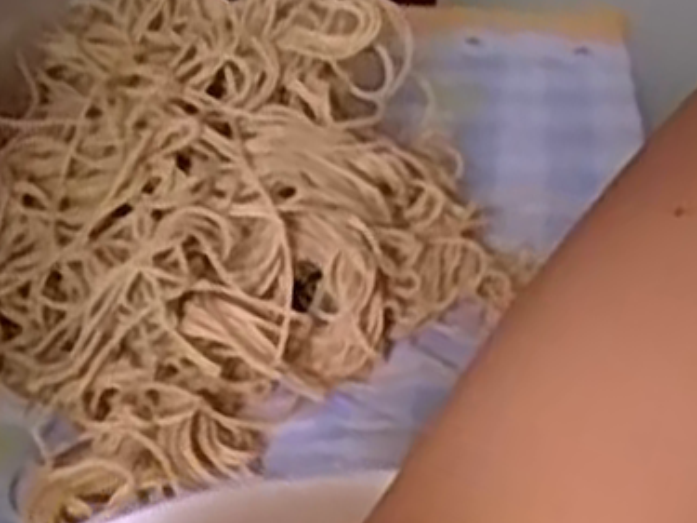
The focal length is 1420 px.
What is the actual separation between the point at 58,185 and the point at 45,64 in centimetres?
6.3

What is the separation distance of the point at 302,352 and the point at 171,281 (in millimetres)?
59

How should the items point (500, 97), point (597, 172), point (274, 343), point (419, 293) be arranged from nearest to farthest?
1. point (274, 343)
2. point (419, 293)
3. point (597, 172)
4. point (500, 97)

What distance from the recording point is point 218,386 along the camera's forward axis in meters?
0.441

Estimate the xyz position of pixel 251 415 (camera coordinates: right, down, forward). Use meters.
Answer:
(-0.031, 0.050, 0.463)

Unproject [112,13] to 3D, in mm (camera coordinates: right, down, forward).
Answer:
(-85, -90, 510)

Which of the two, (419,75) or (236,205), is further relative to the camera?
(419,75)

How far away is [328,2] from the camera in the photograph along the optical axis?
0.517 metres

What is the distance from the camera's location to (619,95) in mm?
678

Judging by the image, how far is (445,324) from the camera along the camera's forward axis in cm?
50.4

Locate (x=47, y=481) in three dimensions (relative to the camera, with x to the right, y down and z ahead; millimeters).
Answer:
(-89, 65, 416)

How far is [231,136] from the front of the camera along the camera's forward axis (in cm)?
47.6

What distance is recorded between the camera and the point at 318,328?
470 millimetres

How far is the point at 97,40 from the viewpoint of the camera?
1.676 feet

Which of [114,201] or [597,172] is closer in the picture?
[114,201]

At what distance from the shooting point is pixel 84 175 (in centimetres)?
47.4

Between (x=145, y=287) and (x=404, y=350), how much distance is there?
101 mm

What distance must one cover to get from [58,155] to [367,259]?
0.111 m

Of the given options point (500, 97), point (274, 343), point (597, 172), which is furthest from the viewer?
point (500, 97)

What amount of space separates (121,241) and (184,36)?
0.317 feet

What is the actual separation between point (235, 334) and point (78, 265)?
0.057 m

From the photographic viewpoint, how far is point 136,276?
1.407ft

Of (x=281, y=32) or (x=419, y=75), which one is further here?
(x=419, y=75)
